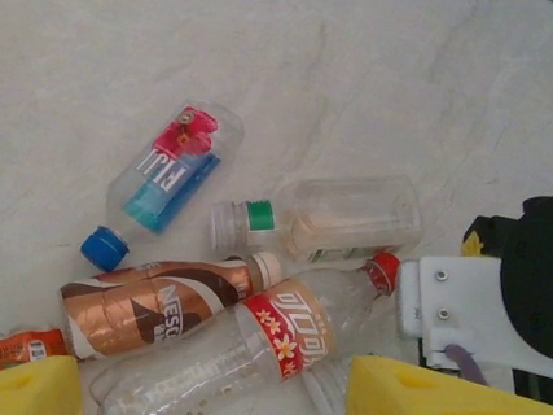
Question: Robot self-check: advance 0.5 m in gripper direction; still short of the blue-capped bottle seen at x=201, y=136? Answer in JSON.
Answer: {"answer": false}

